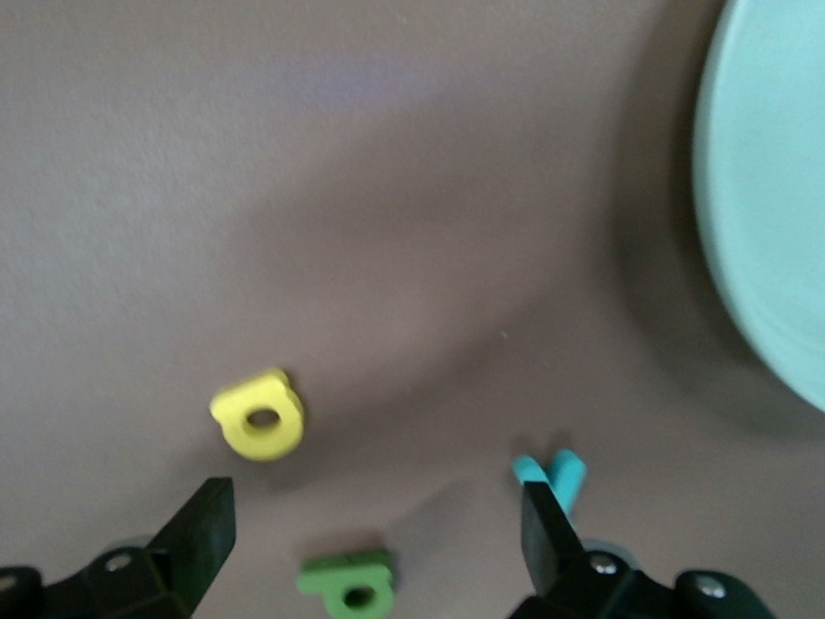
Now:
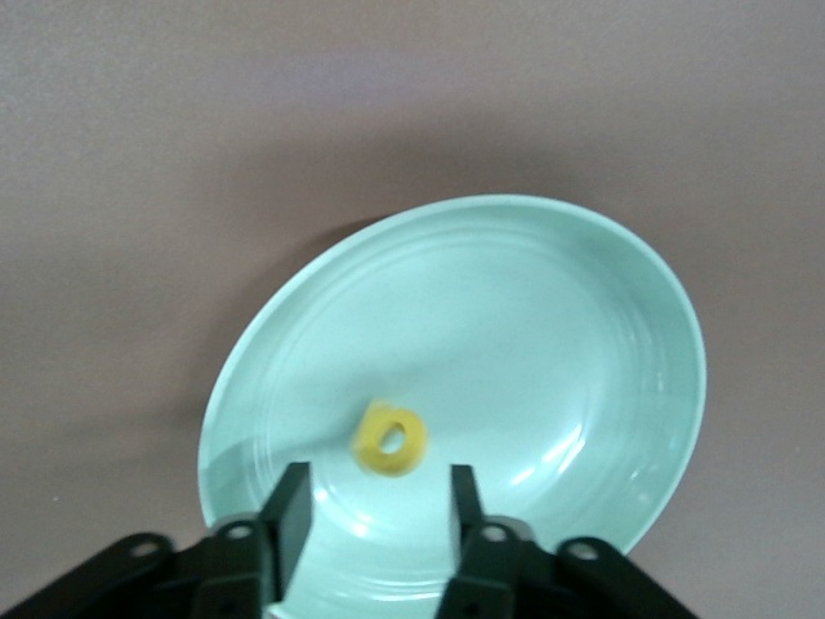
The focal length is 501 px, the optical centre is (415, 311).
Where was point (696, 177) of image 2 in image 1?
out of view
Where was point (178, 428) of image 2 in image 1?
[613, 216]
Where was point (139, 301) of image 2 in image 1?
[556, 61]
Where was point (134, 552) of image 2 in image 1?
on the gripper
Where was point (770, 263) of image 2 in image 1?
out of view
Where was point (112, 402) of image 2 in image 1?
[545, 198]
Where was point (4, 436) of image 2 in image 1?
[449, 265]
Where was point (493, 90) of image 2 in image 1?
out of view
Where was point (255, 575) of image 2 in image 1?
on the gripper
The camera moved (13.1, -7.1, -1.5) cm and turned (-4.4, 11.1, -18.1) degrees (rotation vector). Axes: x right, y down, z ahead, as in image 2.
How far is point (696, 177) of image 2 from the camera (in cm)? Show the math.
In image 1: out of view, so can't triangulate
Estimated depth ≈ 19.9 cm
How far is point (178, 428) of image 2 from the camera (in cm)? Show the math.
In image 1: (613, 216)
Lens distortion: small
Without the rotation = (613, 216) rotated by (4.4, -11.1, 18.1) degrees = (535, 232)
Disparity in x = 535 − 178 = 357 px
Pixels from centre = 535 − 415 = 120 px
Depth = (focal length × move right − pixels from centre × move ahead) ÷ disparity = (501 × 13.1 − 120 × (-1.5)) ÷ 357 = (6563.1 − (-180)) ÷ 357 = 6743.1 ÷ 357 = 18.9 cm
